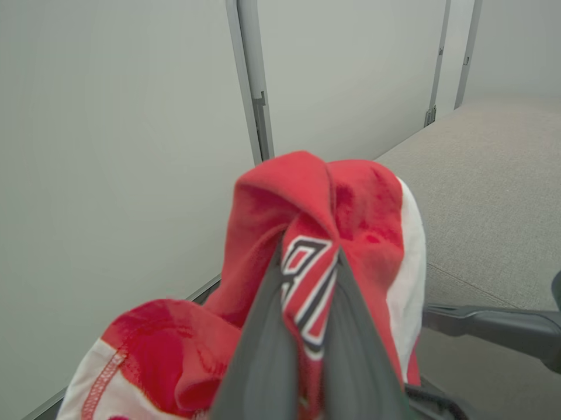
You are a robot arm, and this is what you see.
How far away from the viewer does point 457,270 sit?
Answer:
37.0cm
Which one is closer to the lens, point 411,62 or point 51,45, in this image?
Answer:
Point 51,45
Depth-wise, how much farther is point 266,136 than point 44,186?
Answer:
26.7cm
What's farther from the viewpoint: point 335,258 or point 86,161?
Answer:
Point 86,161
